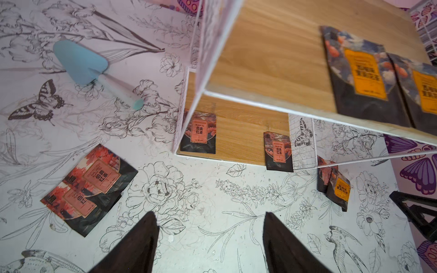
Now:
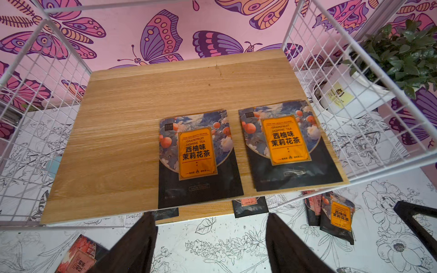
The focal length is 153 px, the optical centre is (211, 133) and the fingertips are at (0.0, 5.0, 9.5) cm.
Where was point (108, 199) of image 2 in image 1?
[285, 86]
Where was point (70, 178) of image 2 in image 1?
[233, 44]
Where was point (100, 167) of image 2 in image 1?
[268, 47]
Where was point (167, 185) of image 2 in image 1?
[342, 95]
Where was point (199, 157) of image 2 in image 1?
[370, 78]
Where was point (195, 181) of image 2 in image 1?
[369, 100]
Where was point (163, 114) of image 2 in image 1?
[319, 20]
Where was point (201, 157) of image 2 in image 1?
[373, 79]
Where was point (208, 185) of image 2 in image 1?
[381, 108]
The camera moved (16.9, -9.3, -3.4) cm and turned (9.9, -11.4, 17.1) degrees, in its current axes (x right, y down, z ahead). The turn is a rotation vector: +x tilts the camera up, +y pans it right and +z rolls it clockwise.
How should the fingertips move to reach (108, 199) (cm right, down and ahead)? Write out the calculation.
Match in image 1: (285, 86)
Lens distortion: small
Without the rotation = (285, 86) rotated by (-9.9, 11.4, -17.1) degrees = (306, 85)
Shift in x = 306 - 108 = 198 px
Pixels from centre = 306 - 211 = 95 px
Depth = (focal length × move right - pixels from centre × move ahead) / shift = (153 × 16.9 - 95 × (-3.4)) / 198 = (2585.7 - (-323)) / 198 = 2908.7 / 198 = 14.7 cm
Right of the camera ≈ -9.8 cm
Down from the camera ≈ 5.9 cm
From the fingertips = (right, down, depth) - fingertips = (-9.8, 5.9, 14.7) - (0.0, 5.0, 9.5) = (-9.8, 0.9, 5.2) cm
Between the fingers? no
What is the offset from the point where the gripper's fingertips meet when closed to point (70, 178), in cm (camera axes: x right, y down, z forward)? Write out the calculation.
Match in image 1: (233, 44)
Lens distortion: small
Without the rotation = (233, 44) rotated by (-9.9, 11.4, -17.1) degrees = (239, 67)
Shift in x = 239 - 70 = 169 px
Pixels from centre = 239 - 211 = 28 px
Depth = (focal length × move right - pixels from centre × move ahead) / shift = (153 × 16.9 - 28 × (-3.4)) / 169 = (2585.7 - (-95.2)) / 169 = 2680.9 / 169 = 15.9 cm
Right of the camera ≈ -14.7 cm
Down from the camera ≈ 4.4 cm
From the fingertips = (right, down, depth) - fingertips = (-14.7, 4.4, 15.9) - (0.0, 5.0, 9.5) = (-14.7, -0.6, 6.4) cm
Between the fingers? no
